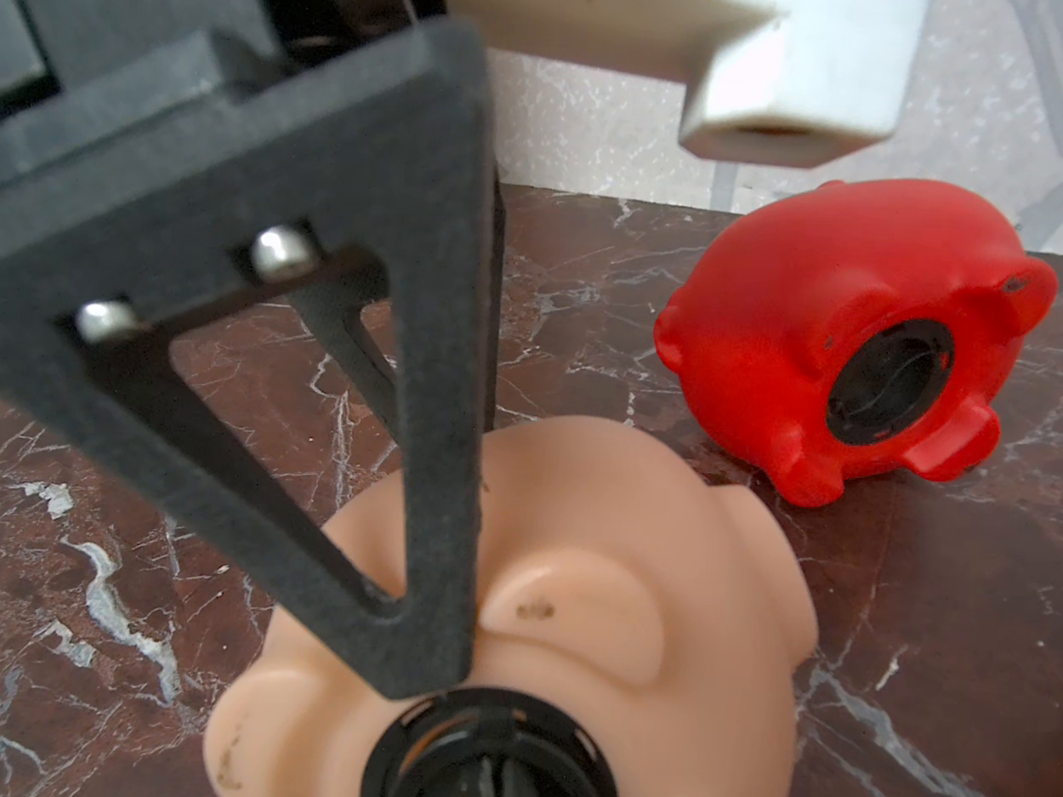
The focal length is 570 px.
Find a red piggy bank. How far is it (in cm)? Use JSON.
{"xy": [844, 327], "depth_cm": 16.9}
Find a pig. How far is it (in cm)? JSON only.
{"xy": [645, 606], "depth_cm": 8.9}
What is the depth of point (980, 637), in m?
0.183
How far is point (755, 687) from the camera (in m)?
0.105
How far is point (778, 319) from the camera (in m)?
0.183
